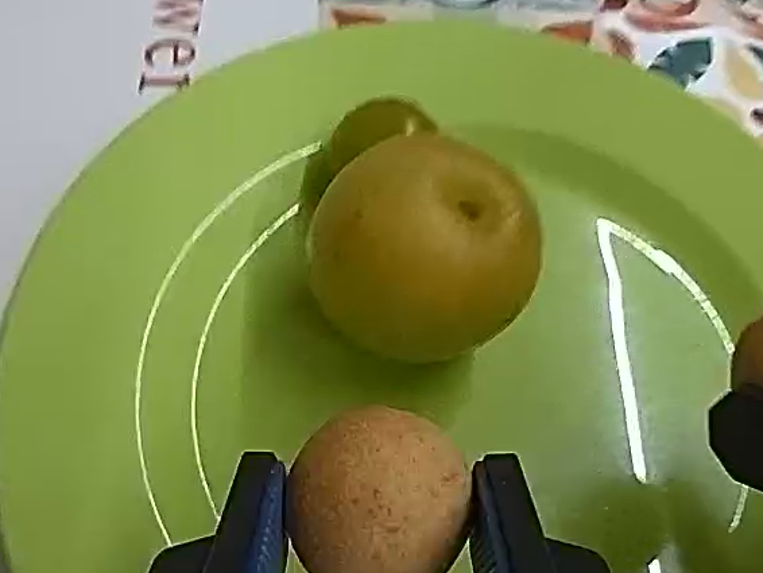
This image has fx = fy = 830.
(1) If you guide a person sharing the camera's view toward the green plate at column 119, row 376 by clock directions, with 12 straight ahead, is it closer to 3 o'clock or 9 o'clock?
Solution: 9 o'clock.
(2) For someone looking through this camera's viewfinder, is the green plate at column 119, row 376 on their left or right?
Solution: Left.
